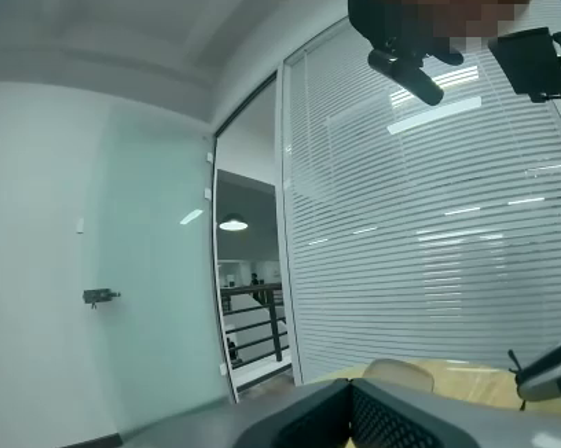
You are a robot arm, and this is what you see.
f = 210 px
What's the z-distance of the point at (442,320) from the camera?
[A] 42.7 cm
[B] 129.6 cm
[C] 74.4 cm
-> [A]
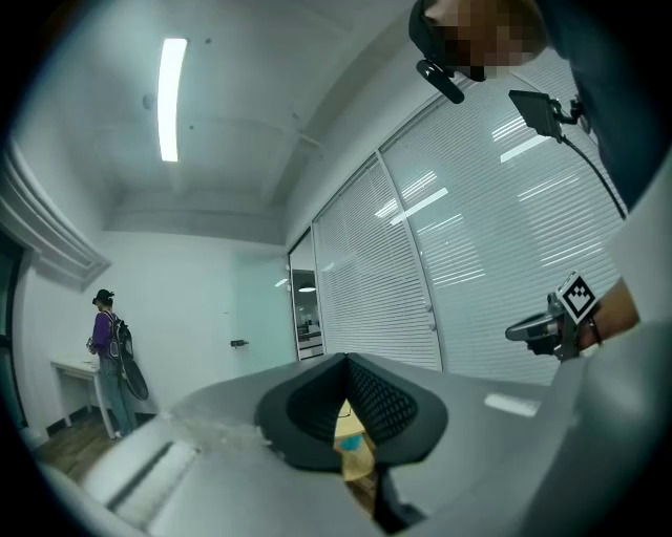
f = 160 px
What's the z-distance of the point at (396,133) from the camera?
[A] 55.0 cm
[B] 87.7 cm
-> [B]
